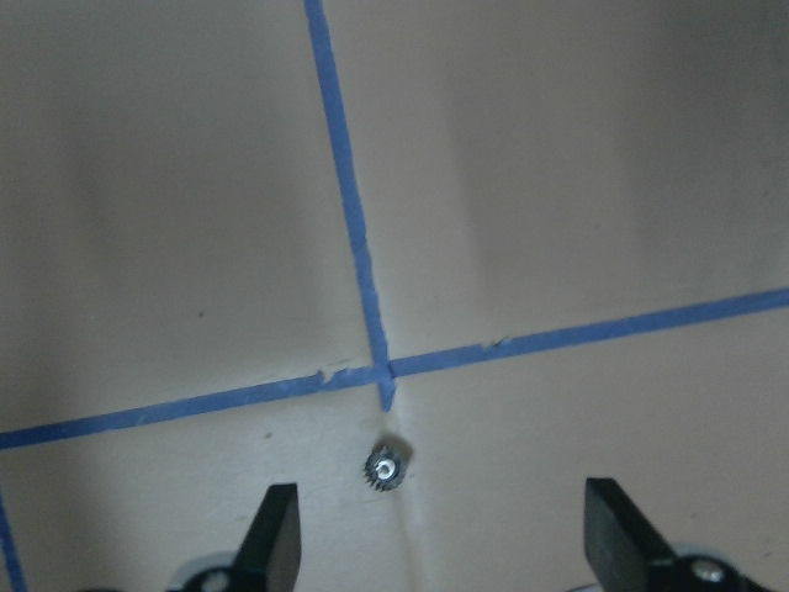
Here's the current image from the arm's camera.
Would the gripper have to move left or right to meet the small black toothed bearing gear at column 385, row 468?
Left.
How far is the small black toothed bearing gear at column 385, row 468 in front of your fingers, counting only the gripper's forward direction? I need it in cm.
16 cm.
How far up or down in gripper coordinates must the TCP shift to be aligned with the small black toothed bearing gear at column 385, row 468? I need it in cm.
Down 5 cm.
